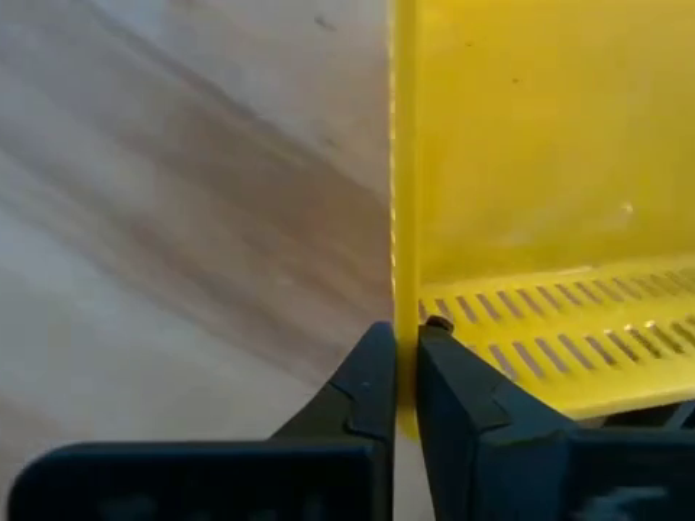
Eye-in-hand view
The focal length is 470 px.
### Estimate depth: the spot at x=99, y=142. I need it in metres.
The depth is 0.134 m.

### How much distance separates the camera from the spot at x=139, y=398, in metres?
0.150 m from the camera.

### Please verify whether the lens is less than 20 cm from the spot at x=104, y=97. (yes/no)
Yes.

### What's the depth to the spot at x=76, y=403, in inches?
Its depth is about 5.8 in.

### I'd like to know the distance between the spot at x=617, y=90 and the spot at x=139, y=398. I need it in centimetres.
18.8 cm

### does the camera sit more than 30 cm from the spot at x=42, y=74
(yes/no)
No.

